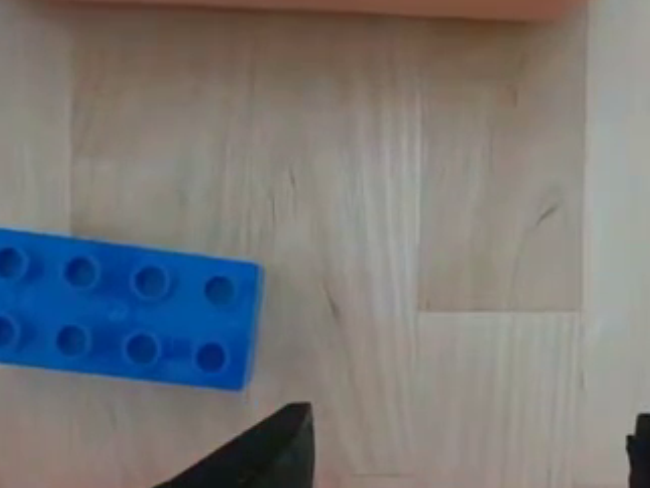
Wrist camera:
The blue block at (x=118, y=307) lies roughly 0.090 m from the fingertips.
